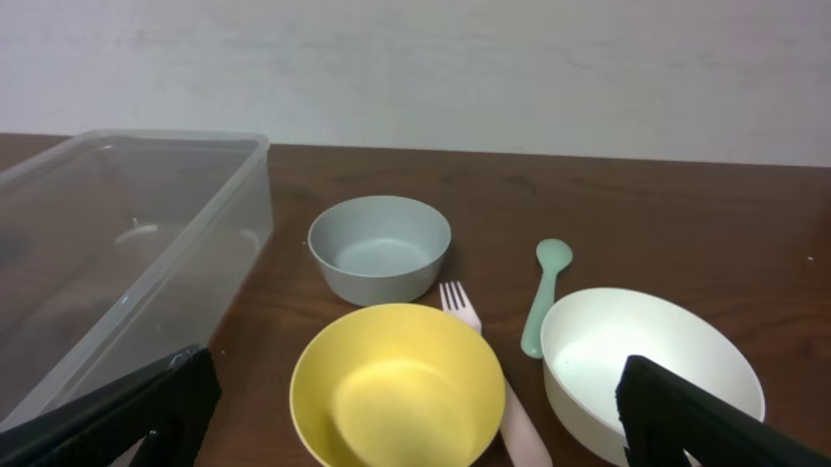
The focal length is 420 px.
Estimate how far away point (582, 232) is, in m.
0.44
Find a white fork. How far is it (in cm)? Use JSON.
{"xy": [521, 436], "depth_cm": 24.8}
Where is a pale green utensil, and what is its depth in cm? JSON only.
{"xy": [555, 254], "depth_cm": 38.6}
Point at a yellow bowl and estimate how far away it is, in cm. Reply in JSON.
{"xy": [396, 395], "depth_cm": 27.2}
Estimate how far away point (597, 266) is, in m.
0.39
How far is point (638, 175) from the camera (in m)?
0.55
